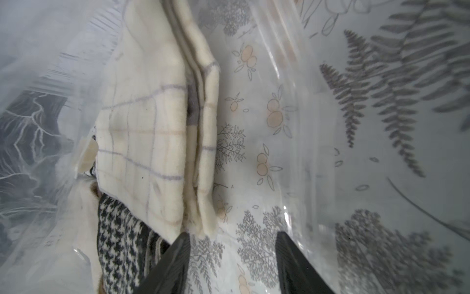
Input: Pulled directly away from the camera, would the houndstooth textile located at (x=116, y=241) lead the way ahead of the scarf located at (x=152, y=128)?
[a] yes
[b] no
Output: a
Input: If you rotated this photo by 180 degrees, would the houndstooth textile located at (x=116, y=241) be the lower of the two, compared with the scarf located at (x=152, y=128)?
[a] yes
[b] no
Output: b
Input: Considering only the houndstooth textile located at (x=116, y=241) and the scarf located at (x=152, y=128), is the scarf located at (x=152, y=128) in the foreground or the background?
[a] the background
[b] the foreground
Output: b
